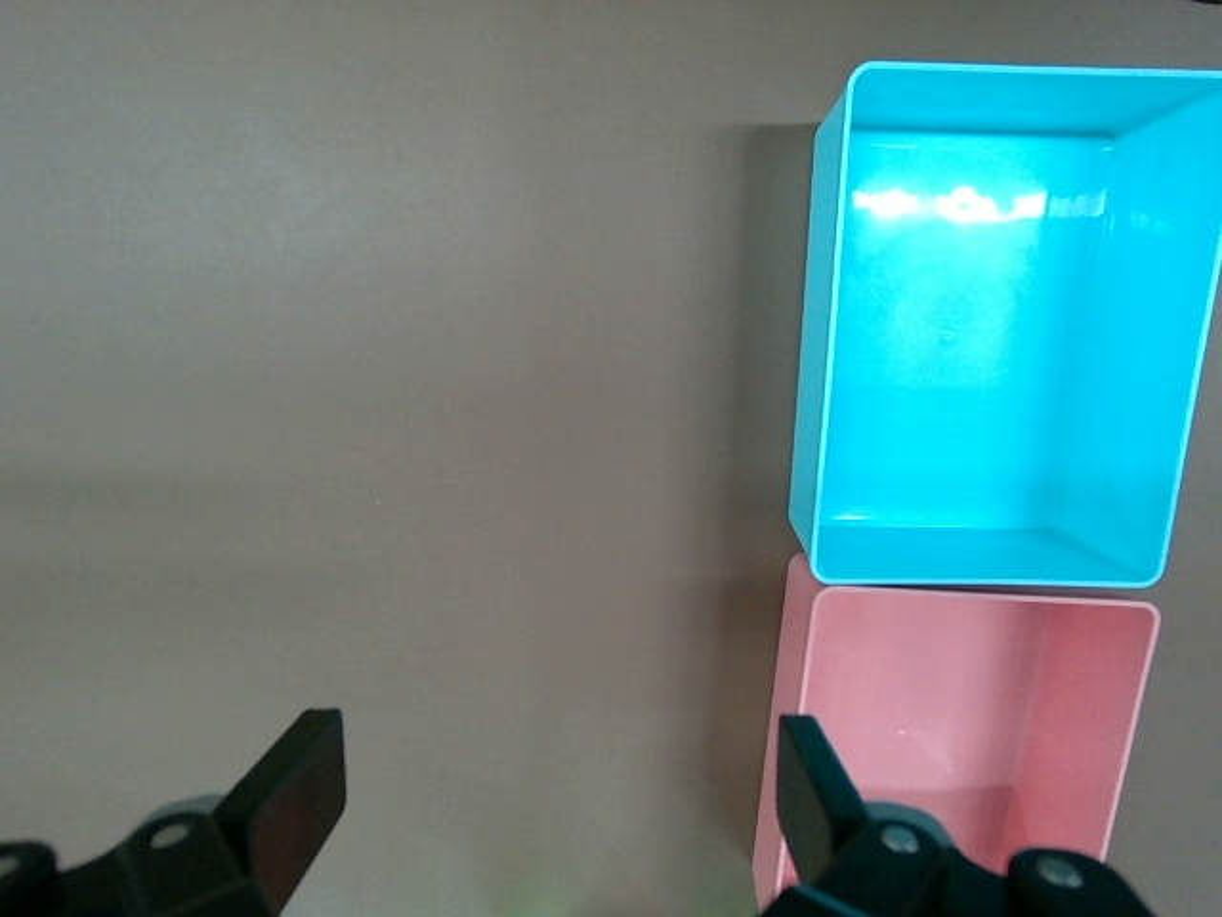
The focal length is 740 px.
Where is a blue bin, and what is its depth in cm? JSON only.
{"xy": [1016, 220], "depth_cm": 54.4}
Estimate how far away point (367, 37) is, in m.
0.510
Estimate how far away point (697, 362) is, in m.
0.560
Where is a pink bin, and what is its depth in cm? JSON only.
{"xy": [974, 707], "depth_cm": 62.1}
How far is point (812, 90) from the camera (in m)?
0.522
